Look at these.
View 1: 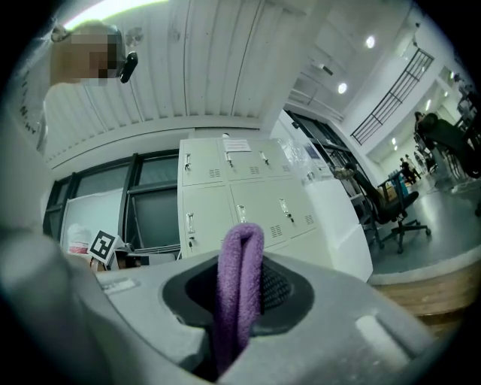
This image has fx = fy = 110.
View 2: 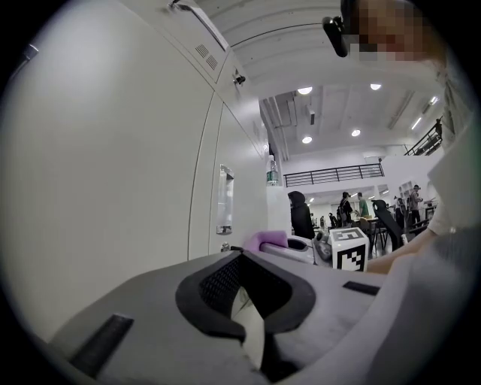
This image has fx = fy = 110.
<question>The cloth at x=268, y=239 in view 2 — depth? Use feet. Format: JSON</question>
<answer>{"estimate_ft": 0.7}</answer>
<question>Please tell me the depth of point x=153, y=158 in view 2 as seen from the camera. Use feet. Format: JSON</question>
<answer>{"estimate_ft": 0.3}</answer>
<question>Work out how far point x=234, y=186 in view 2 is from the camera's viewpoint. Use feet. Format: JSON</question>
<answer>{"estimate_ft": 0.7}</answer>
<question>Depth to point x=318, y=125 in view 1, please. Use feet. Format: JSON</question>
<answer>{"estimate_ft": 12.3}</answer>
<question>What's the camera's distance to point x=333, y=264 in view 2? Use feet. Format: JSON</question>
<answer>{"estimate_ft": 0.4}</answer>
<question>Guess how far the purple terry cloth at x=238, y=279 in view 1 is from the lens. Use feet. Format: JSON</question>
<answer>{"estimate_ft": 0.2}</answer>
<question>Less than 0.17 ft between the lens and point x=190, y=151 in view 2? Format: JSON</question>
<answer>{"estimate": false}</answer>
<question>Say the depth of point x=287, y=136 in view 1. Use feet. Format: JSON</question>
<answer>{"estimate_ft": 6.7}</answer>
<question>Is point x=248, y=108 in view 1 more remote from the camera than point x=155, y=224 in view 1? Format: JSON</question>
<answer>{"estimate": true}</answer>
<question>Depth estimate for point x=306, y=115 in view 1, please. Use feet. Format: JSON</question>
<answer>{"estimate_ft": 11.9}</answer>
